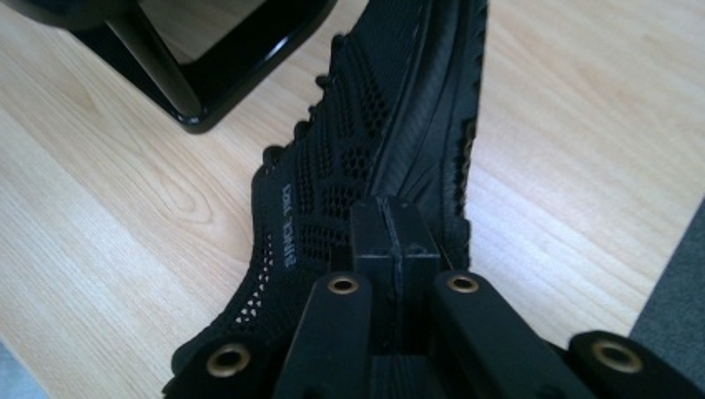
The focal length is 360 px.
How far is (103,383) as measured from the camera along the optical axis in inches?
7.32

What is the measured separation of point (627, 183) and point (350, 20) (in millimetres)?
211

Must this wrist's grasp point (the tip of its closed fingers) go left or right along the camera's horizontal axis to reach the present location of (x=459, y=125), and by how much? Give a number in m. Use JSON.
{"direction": "right", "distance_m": 0.026}

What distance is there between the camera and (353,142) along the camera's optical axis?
0.139m

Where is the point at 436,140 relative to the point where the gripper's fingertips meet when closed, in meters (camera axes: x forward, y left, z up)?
(0.003, -0.018, 0.025)

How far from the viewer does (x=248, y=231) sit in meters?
0.211

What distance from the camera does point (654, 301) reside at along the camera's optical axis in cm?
19.8

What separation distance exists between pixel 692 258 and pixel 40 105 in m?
0.420

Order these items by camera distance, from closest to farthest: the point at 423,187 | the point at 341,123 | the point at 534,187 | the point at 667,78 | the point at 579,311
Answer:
the point at 423,187 < the point at 341,123 < the point at 579,311 < the point at 534,187 < the point at 667,78

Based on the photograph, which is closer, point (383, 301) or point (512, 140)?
point (383, 301)

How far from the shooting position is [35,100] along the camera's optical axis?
24.5 centimetres

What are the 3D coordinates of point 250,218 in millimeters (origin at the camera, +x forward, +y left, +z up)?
(213, 60, -11)

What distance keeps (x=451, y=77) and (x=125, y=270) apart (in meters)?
0.201

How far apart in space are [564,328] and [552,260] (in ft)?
0.119

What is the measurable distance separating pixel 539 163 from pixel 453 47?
137 millimetres

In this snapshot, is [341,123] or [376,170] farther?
[341,123]

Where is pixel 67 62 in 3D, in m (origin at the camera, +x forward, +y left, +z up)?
(0.255, 0.202, 0.097)

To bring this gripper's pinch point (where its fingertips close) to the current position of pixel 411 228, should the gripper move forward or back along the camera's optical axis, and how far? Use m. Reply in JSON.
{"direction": "back", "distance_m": 0.022}

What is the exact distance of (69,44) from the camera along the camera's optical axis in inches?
10.24

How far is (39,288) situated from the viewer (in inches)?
7.98

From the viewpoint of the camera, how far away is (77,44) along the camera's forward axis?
10.23 inches

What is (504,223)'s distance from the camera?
0.210 meters

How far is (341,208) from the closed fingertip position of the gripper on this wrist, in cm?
2.4

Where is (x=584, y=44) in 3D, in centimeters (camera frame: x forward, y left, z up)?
(25.0, -16.2, 10.8)

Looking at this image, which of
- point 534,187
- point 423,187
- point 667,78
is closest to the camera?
point 423,187

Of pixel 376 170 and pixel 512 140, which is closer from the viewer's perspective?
pixel 376 170

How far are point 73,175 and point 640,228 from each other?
34.5cm
